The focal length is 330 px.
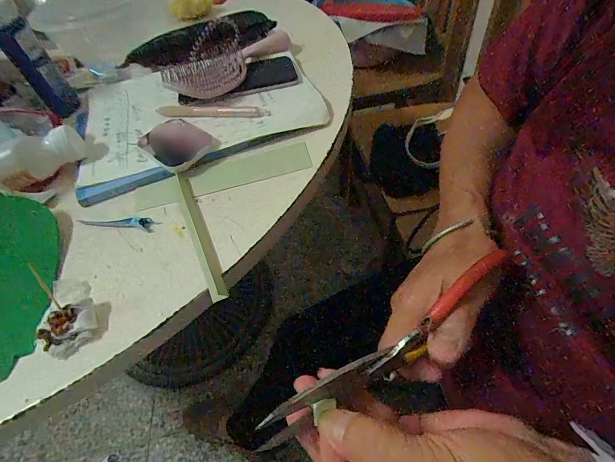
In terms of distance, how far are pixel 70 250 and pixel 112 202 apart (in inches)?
2.46

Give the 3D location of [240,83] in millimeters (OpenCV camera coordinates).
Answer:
(-88, -193, 439)

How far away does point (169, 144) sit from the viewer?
14.84 inches

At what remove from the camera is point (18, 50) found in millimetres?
402

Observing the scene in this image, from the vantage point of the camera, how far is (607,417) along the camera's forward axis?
0.204 m

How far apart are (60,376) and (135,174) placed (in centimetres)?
20.4

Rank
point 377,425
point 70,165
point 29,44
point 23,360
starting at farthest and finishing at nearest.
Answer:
point 29,44, point 70,165, point 23,360, point 377,425

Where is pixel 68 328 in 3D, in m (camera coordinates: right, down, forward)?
(-0.181, 0.074, 0.253)

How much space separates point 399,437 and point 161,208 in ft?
0.954

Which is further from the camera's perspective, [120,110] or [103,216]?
[120,110]

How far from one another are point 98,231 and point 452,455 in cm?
34.0

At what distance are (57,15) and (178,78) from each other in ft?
0.832

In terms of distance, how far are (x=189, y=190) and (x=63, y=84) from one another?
310 mm

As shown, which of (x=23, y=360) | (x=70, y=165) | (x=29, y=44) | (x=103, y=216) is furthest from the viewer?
(x=29, y=44)

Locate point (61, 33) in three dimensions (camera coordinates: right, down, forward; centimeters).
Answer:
(-38.0, -30.5, 51.8)

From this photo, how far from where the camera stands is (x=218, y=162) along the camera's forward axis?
14.70 inches

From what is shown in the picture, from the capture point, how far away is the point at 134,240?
1.047 ft

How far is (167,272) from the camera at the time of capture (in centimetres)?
29.6

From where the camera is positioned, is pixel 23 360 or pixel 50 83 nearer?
pixel 23 360

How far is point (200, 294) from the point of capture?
0.913ft

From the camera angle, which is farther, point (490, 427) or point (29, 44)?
point (29, 44)

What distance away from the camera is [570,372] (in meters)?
0.222

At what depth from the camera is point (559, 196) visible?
0.811ft
